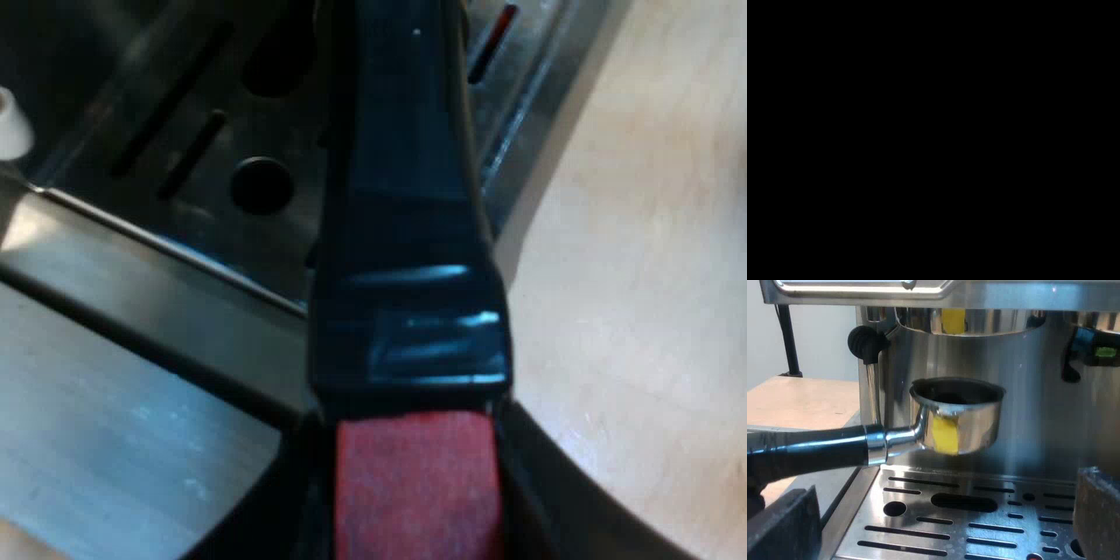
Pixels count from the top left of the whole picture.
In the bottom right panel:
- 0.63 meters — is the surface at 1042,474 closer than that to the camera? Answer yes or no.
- yes
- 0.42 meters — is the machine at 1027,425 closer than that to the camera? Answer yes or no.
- yes
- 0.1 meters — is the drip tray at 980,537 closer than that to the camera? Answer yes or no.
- no
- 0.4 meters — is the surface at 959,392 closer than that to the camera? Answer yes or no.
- yes
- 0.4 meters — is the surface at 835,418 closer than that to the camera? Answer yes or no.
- no
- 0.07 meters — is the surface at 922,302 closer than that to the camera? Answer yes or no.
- no
